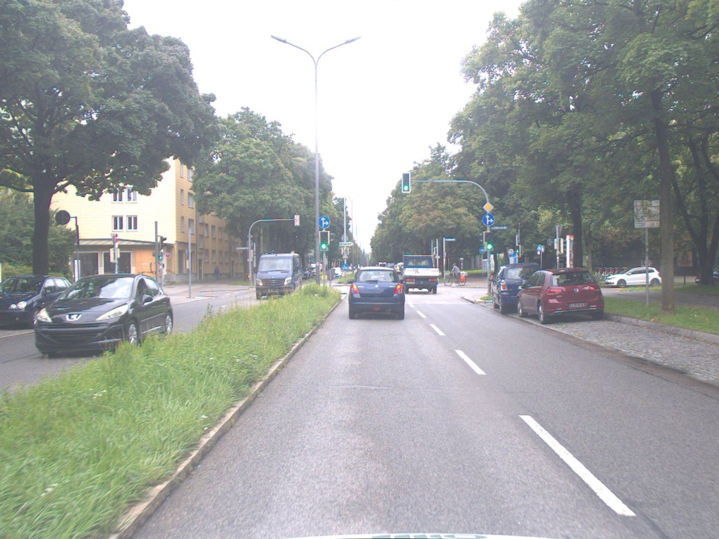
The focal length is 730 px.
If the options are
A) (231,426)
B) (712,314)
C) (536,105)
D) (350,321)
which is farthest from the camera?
(536,105)

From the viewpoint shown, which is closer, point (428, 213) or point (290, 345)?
point (290, 345)

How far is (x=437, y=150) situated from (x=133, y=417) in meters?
75.1

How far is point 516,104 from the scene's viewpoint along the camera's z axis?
1053 inches

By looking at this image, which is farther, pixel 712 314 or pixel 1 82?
pixel 1 82

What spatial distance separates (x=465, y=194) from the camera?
238ft

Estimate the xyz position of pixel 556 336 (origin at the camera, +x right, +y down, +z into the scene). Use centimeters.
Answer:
(439, 143, 1604)

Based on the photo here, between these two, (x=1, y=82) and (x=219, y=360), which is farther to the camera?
(x=1, y=82)

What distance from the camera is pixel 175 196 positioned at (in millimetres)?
72677

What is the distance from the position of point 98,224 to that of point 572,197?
188ft

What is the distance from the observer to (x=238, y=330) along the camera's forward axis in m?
11.3

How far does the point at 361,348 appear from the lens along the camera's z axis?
1380 cm

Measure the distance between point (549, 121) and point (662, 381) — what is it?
16.1 m

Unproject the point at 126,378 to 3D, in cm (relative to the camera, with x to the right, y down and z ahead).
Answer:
(-226, 101, 715)

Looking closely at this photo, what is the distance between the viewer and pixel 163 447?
5310mm

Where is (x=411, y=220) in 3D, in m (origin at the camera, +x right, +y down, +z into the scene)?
(5.61, -4.96, 77.54)

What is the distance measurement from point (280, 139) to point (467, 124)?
5358cm

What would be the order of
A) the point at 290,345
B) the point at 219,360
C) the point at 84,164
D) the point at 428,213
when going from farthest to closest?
the point at 428,213 > the point at 84,164 > the point at 290,345 > the point at 219,360

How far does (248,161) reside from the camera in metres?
68.1

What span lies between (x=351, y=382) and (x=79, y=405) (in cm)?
426

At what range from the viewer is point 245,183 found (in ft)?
225

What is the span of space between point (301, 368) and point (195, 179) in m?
62.6

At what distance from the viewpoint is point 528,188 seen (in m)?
28.7
